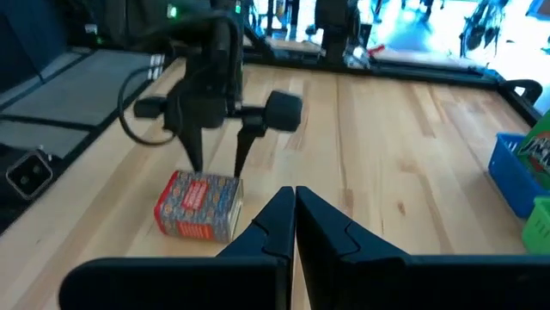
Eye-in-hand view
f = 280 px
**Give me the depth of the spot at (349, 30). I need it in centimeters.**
I'd estimate 57.9 centimeters.

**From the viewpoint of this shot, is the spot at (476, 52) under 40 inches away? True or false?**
False.

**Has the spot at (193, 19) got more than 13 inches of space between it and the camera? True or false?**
False.

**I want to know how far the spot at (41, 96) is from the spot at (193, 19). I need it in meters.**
About 2.322 meters apart.

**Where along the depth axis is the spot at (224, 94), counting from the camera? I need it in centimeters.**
Approximately 25.5 centimeters.

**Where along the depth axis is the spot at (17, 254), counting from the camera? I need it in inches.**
The spot at (17, 254) sits about 11.2 inches away.

